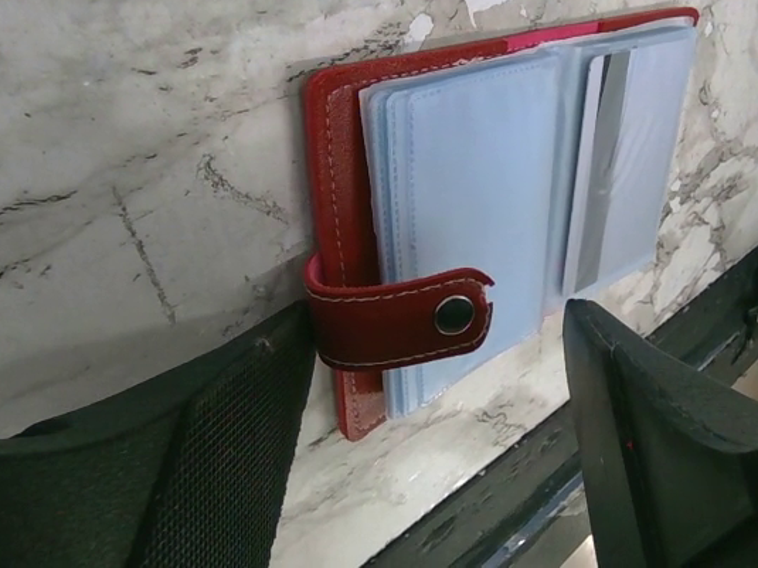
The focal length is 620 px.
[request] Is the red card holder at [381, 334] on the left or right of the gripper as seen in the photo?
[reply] left
